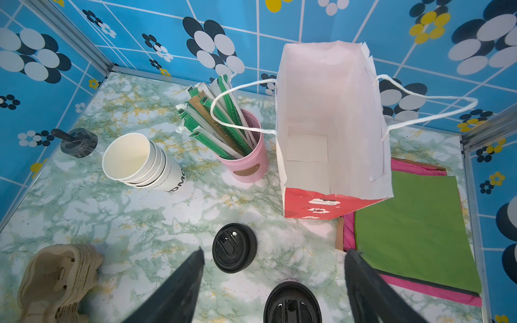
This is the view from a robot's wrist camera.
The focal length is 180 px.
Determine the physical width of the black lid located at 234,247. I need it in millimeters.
It's about 91 millimeters across.
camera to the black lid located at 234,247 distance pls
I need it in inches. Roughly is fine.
Maybe 14 inches.
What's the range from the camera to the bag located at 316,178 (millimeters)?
460 millimeters or so.
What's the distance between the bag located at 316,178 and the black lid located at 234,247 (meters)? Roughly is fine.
0.24 meters or so.
